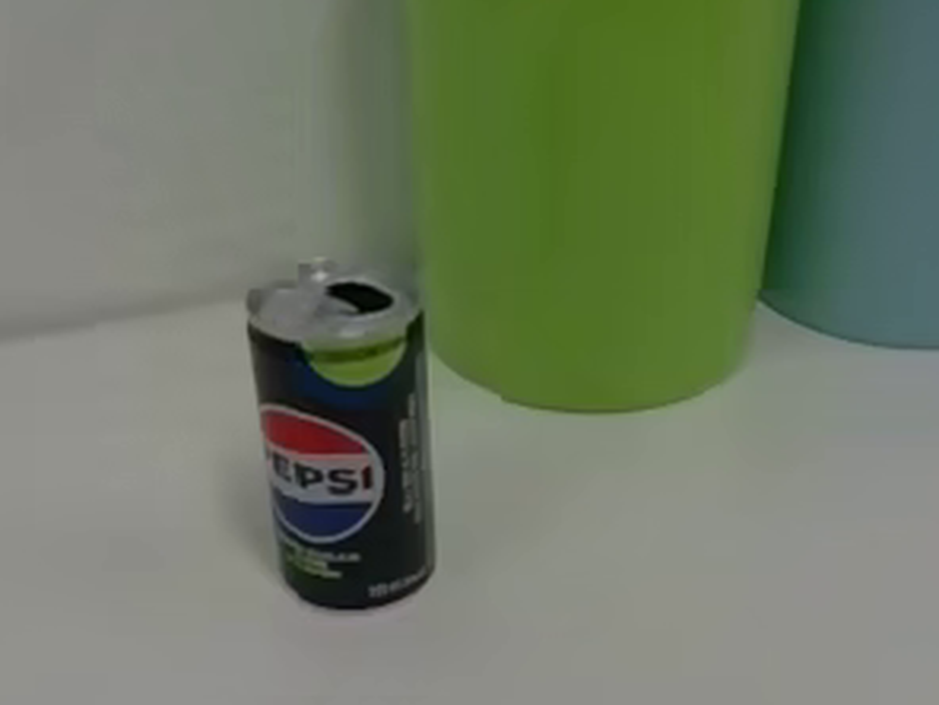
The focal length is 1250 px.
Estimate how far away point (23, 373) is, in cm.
52.9
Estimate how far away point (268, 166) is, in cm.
56.2
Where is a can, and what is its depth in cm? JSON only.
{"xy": [337, 382], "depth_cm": 35.5}
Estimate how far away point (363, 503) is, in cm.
38.1
